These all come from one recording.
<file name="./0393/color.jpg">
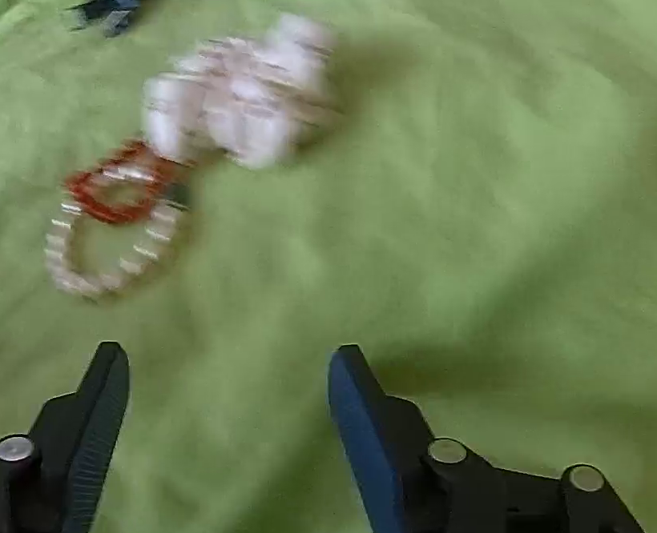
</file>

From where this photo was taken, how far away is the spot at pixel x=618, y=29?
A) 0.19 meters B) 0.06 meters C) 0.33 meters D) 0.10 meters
A
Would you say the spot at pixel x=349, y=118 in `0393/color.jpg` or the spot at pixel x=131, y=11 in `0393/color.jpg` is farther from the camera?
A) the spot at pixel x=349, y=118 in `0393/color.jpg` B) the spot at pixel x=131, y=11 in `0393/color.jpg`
B
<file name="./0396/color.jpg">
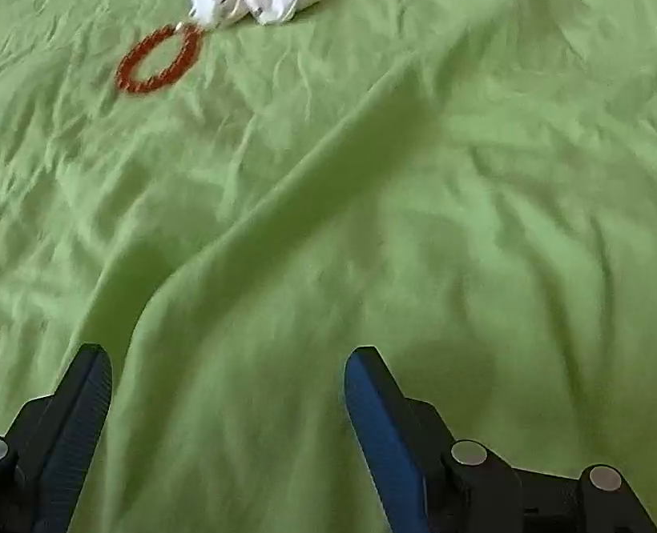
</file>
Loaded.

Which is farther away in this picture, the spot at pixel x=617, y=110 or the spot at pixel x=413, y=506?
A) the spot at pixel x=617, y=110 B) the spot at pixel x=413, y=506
A
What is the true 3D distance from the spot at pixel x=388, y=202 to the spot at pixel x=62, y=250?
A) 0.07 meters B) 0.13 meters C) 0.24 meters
B
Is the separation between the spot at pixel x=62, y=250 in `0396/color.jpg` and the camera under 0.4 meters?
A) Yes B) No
A
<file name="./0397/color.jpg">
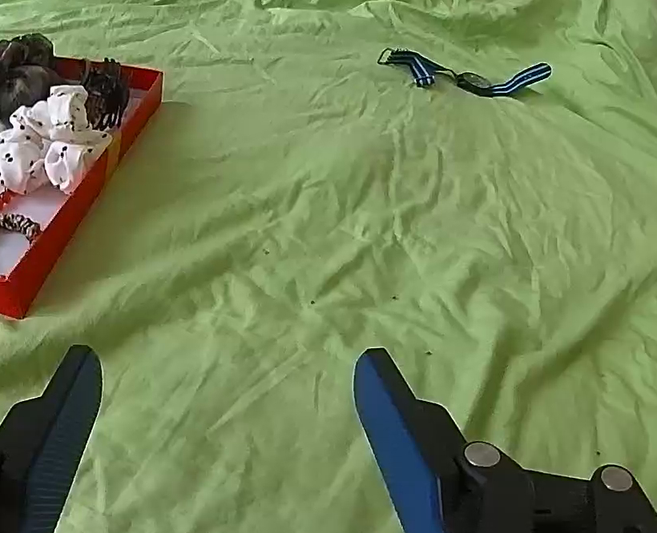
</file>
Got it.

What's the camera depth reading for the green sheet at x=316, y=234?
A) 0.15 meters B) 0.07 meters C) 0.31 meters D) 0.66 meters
C
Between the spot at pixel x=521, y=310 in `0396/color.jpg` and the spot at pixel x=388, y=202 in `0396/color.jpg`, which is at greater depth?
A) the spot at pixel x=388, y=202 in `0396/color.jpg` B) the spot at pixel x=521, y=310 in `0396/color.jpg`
A
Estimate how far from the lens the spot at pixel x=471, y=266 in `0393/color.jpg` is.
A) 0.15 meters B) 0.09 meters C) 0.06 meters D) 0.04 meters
A
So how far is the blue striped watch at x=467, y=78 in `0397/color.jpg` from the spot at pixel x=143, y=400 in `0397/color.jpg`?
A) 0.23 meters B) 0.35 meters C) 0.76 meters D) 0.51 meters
D
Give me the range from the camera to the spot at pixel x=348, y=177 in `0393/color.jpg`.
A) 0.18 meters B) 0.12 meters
A
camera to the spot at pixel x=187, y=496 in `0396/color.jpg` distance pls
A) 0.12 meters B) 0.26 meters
A
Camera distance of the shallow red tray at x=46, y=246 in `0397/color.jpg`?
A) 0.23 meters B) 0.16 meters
A
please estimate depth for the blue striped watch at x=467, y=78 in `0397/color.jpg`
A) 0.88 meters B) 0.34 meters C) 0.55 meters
C
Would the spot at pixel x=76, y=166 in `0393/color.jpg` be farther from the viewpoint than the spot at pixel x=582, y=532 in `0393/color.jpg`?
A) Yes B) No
A
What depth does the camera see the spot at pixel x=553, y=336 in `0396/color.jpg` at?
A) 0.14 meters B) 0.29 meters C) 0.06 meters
A
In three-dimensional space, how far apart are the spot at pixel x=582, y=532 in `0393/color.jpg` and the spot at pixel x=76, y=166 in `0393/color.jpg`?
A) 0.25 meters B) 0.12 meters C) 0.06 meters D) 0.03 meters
A
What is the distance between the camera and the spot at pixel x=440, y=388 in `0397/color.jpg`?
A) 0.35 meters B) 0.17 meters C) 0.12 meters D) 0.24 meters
D
